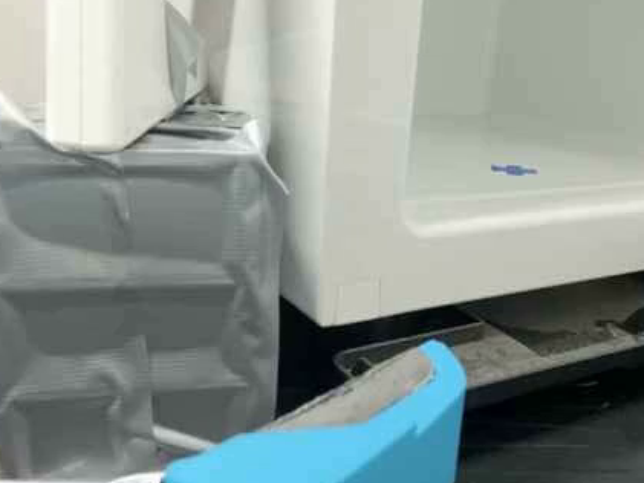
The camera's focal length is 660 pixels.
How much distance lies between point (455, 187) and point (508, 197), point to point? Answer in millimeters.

approx. 39 millimeters

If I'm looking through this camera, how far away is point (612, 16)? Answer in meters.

approx. 0.424 meters

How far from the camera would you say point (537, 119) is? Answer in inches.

approx. 18.4 inches

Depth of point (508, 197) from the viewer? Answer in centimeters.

approx. 29.3 centimeters

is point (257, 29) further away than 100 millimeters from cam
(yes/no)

yes

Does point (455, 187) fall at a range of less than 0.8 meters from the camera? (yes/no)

yes

